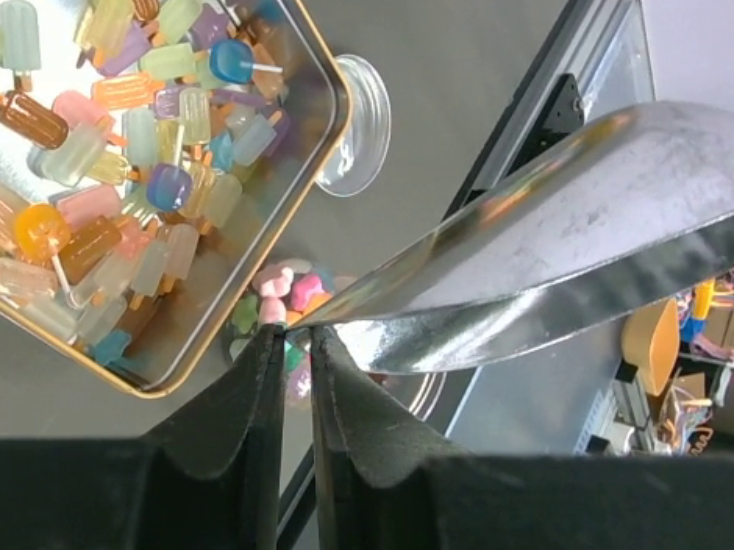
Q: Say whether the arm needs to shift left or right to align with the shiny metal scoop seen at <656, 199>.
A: right
